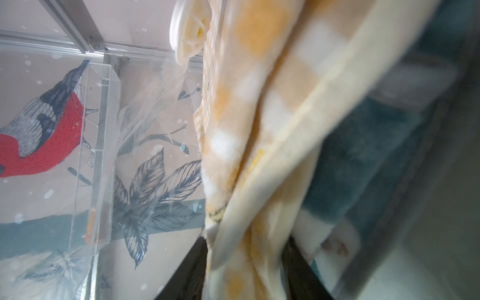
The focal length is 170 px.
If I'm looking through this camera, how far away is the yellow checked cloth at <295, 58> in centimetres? Looks like 5.3 centimetres.
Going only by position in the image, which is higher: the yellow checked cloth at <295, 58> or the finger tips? The yellow checked cloth at <295, 58> is higher in the image.
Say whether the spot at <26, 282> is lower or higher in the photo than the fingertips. The spot at <26, 282> is lower in the photo.
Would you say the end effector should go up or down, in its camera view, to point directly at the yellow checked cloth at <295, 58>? I'd say up.
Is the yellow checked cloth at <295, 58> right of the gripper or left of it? Right for the yellow checked cloth at <295, 58>.
